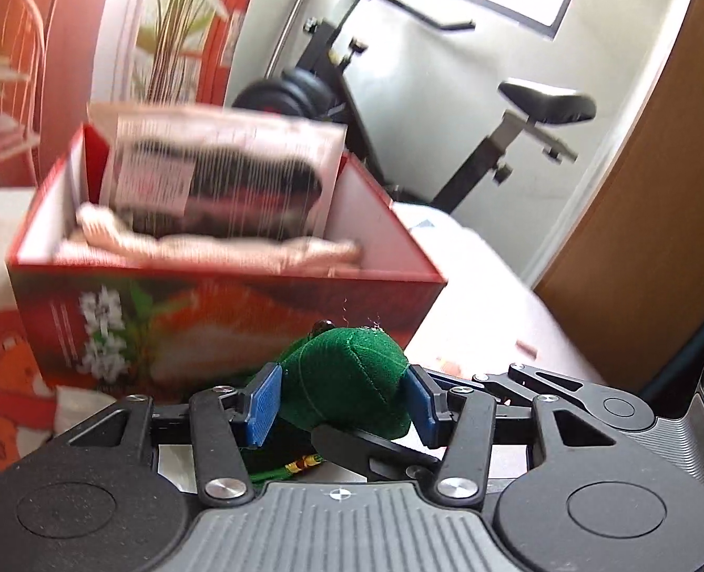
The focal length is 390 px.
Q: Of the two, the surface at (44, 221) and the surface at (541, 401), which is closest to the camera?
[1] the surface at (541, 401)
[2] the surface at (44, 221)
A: [1]
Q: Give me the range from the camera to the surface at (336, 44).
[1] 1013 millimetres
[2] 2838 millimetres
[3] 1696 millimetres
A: [1]
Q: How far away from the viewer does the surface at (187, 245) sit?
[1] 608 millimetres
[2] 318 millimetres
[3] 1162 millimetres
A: [2]
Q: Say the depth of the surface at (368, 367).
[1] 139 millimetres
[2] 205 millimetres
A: [1]
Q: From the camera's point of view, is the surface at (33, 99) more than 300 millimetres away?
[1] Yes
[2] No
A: [1]
